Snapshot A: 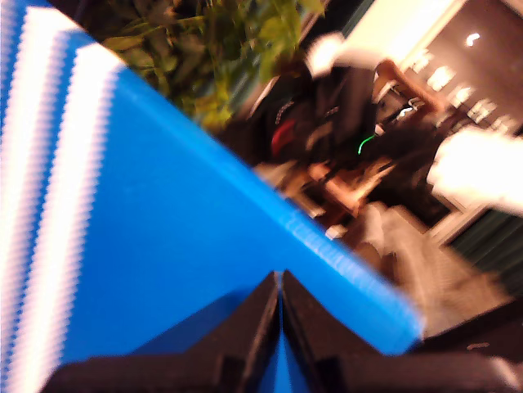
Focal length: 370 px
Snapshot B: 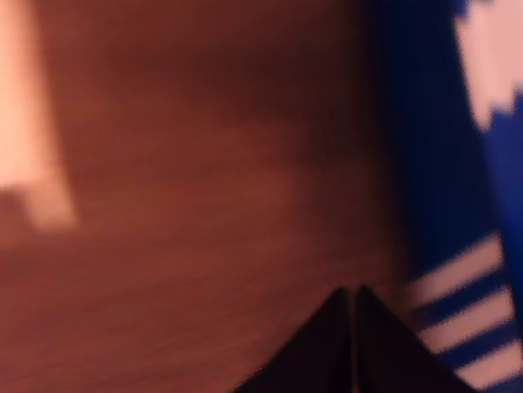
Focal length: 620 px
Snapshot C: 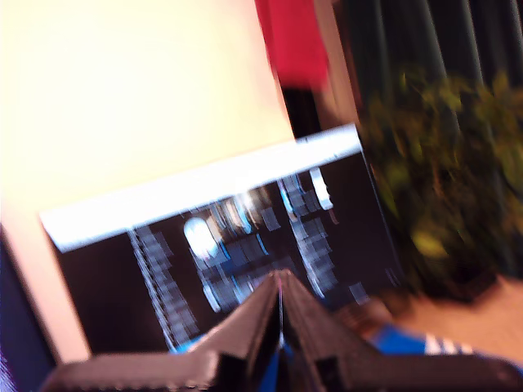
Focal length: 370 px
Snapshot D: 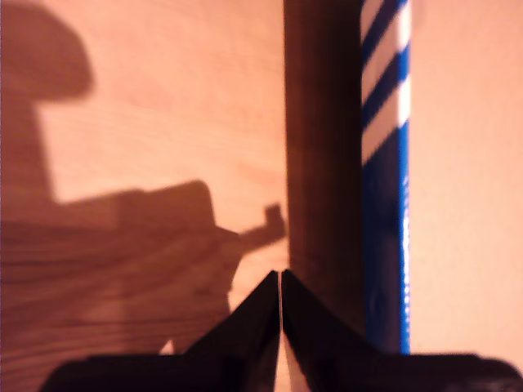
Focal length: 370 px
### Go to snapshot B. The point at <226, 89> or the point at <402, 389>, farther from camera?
The point at <226, 89>.

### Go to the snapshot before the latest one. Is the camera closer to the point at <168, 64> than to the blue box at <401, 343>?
Nope.

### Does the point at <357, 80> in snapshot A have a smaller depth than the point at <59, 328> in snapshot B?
Nope.

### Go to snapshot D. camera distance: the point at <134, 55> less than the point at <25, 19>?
Nope.

